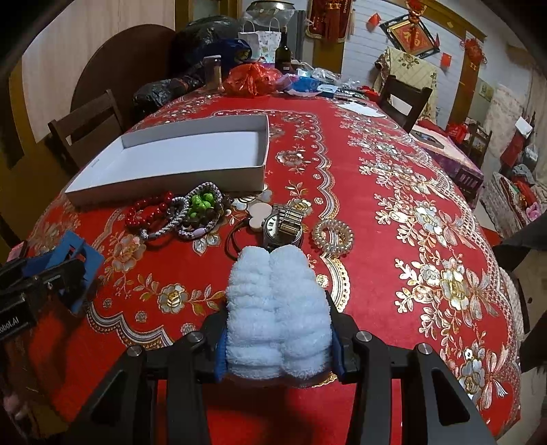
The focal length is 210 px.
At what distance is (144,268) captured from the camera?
172mm

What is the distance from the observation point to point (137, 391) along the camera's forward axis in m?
0.046

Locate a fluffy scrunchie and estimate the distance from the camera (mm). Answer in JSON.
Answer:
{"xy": [279, 308], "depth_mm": 91}

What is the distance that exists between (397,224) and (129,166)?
43.0 cm

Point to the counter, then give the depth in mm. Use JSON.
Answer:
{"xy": [376, 205], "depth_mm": 238}

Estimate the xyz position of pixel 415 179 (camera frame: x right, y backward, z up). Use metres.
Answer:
(0.240, -0.292, 0.109)

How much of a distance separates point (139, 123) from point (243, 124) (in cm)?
43.6

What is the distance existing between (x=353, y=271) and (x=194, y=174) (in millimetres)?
193

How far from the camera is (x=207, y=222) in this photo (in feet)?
0.661

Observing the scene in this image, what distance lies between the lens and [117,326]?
13.3 centimetres

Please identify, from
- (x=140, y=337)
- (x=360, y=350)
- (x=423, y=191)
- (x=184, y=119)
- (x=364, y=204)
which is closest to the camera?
(x=360, y=350)

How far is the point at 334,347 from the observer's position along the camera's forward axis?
80mm

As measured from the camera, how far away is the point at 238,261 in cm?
11.6

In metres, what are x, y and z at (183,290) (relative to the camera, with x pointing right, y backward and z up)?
(-0.076, -0.161, -0.039)

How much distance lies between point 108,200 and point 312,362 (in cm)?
32.5

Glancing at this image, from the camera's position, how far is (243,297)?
98 millimetres

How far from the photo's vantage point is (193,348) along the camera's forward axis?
0.072 meters

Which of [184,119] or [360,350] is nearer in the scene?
[360,350]

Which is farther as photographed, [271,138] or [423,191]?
[271,138]
